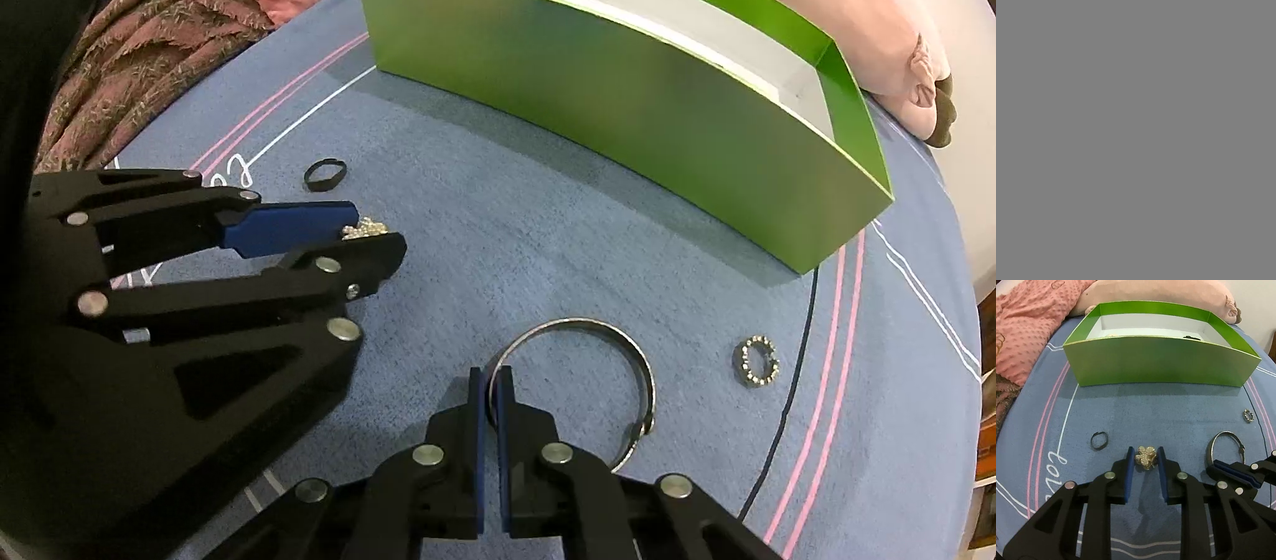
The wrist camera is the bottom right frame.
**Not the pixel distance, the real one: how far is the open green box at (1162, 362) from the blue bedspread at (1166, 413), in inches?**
about 2.5 inches

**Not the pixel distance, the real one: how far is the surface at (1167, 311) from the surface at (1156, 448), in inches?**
about 11.8 inches

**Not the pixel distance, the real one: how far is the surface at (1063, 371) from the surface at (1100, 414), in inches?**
about 4.8 inches

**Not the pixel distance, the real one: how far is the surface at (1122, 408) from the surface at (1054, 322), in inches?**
about 14.6 inches

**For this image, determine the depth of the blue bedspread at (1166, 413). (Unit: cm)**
about 15.5 centimetres

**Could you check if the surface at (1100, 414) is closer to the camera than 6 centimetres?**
no

